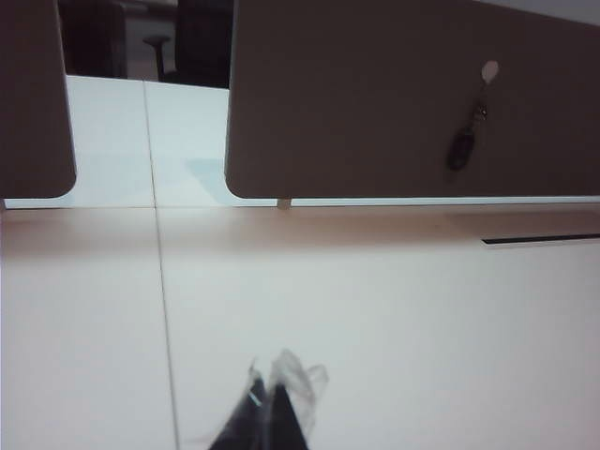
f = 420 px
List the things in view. Desk, divider panels, hanging keys, hook, chair, gripper tips
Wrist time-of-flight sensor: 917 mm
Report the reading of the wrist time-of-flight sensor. The wrist time-of-flight sensor reads 917 mm.
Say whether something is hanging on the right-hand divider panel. Yes, something is hanging on the right-hand panel.
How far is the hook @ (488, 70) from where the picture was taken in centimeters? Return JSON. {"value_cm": 67.9}
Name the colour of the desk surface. White
